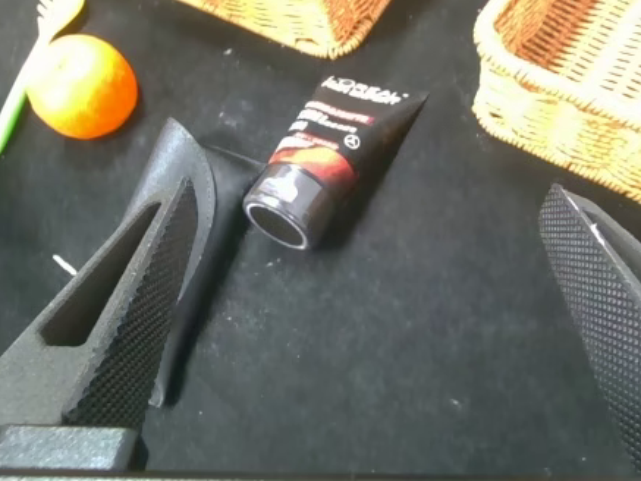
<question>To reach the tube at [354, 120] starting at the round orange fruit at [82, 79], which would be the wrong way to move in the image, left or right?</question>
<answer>left</answer>
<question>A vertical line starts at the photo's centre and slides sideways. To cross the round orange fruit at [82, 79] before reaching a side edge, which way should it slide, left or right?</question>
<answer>left</answer>
